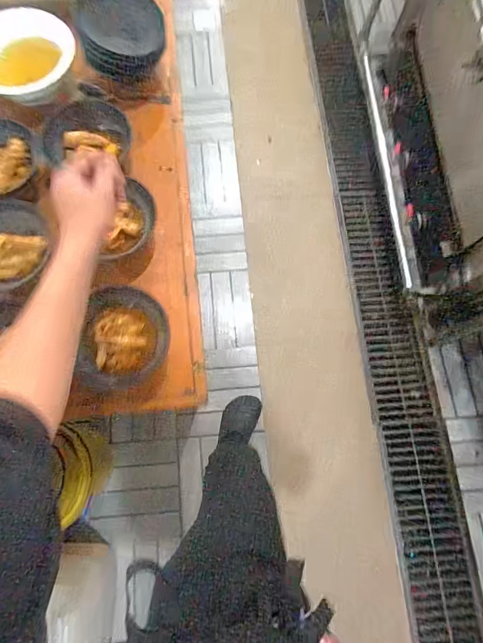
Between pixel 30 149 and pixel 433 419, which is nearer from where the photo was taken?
pixel 30 149

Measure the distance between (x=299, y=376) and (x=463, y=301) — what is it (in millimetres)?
606

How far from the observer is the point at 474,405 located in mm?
1368

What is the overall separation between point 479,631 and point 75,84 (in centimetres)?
189.4

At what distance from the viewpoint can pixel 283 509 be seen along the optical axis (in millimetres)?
1277

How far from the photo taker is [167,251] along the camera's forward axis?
731 mm

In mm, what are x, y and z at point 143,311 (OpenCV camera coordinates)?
(-170, -18, 655)

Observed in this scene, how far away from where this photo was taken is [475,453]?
1362 millimetres

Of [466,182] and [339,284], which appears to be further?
[339,284]

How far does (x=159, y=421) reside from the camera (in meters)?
1.34

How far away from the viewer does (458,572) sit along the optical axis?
4.160 ft

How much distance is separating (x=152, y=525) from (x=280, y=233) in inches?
46.64

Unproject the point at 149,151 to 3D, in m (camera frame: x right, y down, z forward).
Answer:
(-0.191, -0.352, 0.780)

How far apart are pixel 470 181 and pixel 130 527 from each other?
1569 millimetres

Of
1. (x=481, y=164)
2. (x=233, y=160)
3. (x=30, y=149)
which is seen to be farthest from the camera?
(x=233, y=160)

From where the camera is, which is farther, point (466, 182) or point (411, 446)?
point (411, 446)

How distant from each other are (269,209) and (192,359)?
114.4 centimetres

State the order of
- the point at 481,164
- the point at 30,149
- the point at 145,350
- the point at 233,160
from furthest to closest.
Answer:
the point at 233,160
the point at 481,164
the point at 30,149
the point at 145,350

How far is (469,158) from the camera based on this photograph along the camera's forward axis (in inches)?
48.60

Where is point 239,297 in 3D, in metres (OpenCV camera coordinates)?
(-0.011, -0.093, 1.464)

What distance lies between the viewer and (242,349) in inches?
56.76

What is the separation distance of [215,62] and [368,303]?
1.41 meters

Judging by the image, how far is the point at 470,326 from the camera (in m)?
1.35
